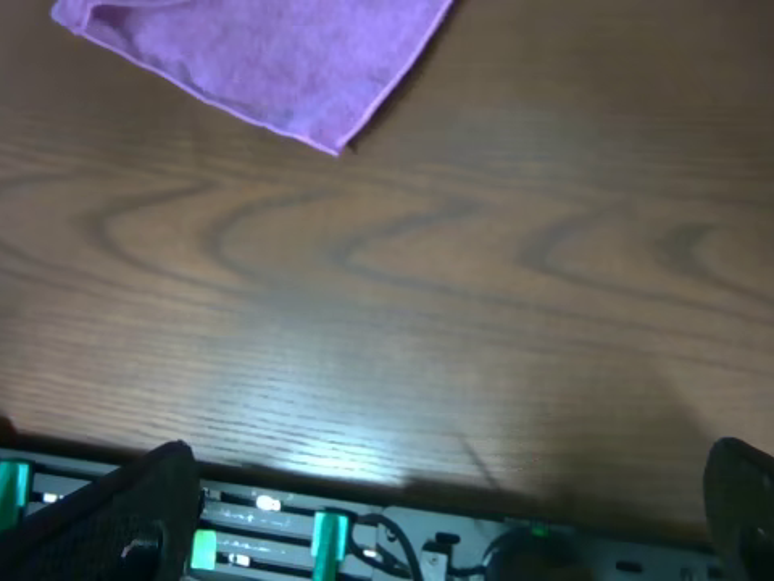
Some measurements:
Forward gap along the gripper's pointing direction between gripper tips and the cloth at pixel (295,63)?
0.346 m in the pointing direction.
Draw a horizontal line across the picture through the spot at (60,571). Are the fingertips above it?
Yes.
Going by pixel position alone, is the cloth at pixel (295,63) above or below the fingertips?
The cloth at pixel (295,63) appears above the fingertips in the image.
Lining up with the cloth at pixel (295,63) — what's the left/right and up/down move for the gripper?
0.112 m left and 0.062 m up.
